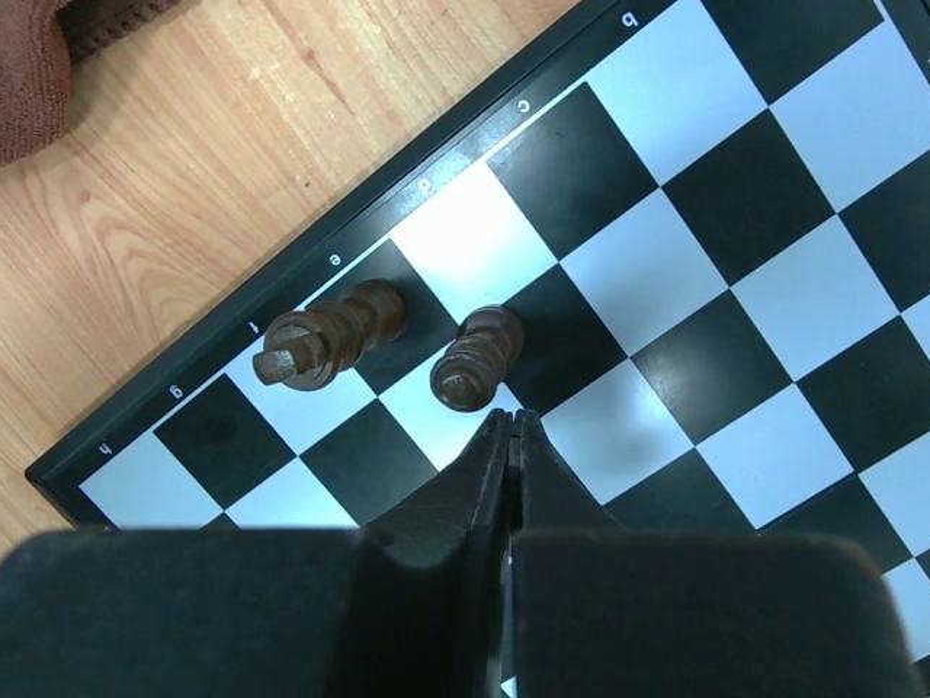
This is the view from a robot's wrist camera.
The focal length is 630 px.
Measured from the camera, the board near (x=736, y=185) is 15.5 cm away.
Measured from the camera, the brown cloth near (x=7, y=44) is 14.9 cm away.
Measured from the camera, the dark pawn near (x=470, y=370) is 12.7 cm away.
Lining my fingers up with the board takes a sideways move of 5.5 cm to the right.
